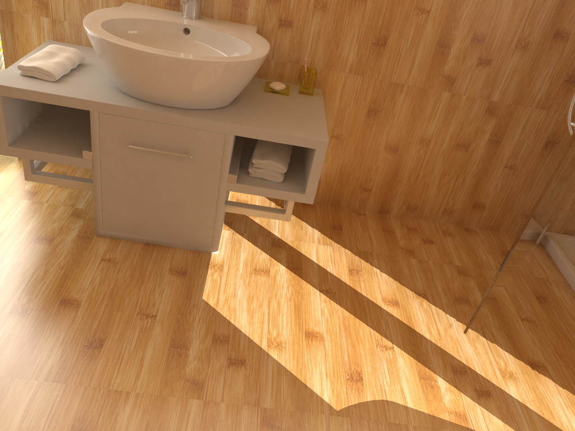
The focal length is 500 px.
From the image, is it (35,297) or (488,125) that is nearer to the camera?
(35,297)

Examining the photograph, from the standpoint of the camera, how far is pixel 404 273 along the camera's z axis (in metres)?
2.12

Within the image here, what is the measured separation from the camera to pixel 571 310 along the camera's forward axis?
6.96 ft

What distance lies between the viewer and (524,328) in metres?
1.97

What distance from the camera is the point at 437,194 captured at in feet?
7.94

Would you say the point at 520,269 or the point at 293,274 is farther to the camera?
the point at 520,269

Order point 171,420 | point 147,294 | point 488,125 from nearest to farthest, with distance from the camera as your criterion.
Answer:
point 171,420, point 147,294, point 488,125

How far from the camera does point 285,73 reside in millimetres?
2086

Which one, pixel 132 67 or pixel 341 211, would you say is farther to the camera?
pixel 341 211

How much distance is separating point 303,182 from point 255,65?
48cm

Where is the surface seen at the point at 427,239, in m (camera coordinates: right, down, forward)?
(0.67, 0.12, 2.37)

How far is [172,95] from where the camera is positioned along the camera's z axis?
5.43 ft

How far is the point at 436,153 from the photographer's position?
229 cm

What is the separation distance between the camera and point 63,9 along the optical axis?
195cm

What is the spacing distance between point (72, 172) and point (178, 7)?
0.90 metres

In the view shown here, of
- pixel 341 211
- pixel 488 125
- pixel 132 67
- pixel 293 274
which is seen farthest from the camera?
pixel 341 211

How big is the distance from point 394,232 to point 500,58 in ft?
2.87

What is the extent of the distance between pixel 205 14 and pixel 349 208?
111 centimetres

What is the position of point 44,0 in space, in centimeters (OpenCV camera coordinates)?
(-95, -84, 193)

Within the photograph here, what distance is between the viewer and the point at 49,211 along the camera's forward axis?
6.67ft

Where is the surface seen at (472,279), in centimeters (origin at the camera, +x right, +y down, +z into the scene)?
(81, 28, 217)

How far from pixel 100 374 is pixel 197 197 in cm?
69

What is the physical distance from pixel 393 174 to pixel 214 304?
3.58 ft
